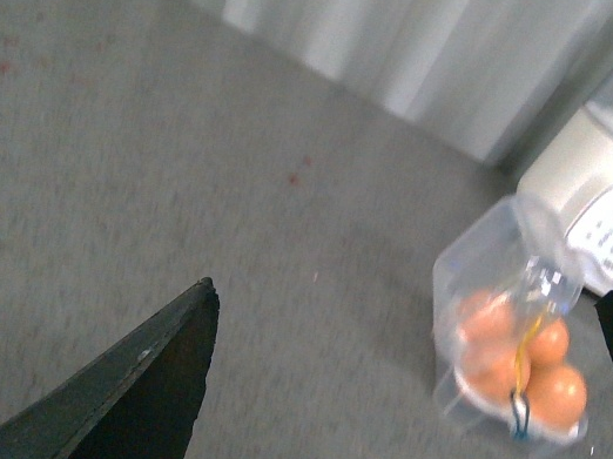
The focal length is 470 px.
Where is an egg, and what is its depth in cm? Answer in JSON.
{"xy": [556, 390], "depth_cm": 28.7}
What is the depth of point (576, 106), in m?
0.704
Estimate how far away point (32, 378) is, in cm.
20.6
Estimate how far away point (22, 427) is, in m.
0.061
